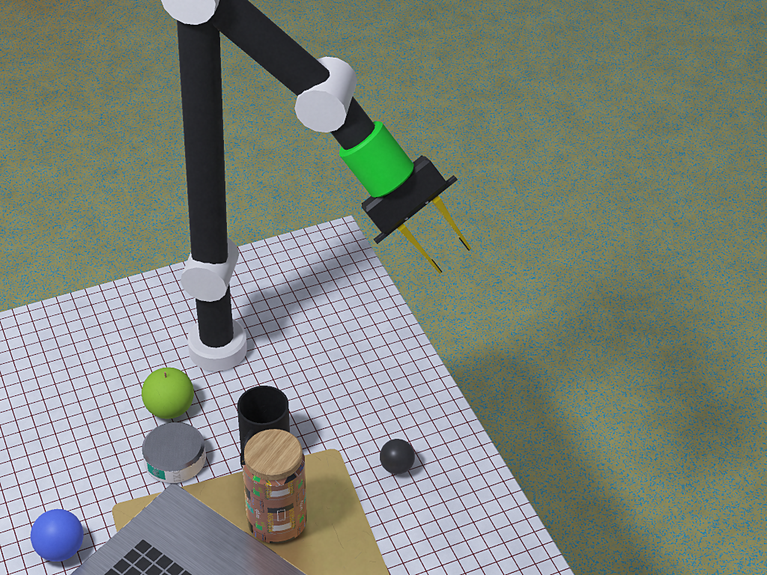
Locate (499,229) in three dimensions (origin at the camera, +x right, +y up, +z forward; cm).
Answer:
(28.5, 14.2, 346.1)

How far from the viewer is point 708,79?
3910mm

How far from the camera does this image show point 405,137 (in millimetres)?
3706

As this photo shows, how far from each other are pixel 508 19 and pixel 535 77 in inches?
11.22

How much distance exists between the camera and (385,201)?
1813mm

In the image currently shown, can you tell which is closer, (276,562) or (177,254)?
(276,562)

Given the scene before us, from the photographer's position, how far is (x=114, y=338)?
2.11 m

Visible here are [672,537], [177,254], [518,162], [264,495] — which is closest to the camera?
[264,495]

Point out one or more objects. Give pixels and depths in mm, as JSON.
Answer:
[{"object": "ball", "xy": [57, 534], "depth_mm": 1786}, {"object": "can", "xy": [174, 452], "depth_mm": 1914}]

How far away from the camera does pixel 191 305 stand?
2158 millimetres

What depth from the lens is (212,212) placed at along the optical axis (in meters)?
1.86

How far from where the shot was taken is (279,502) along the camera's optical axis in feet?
5.85

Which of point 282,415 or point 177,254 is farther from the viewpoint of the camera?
point 177,254

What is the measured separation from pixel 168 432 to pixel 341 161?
70.19 inches

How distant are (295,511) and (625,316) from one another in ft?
5.28

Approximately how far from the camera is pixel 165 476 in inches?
75.03

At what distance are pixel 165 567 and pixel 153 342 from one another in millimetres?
410

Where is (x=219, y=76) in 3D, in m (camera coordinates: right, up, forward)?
(-0.200, 0.258, 1.728)
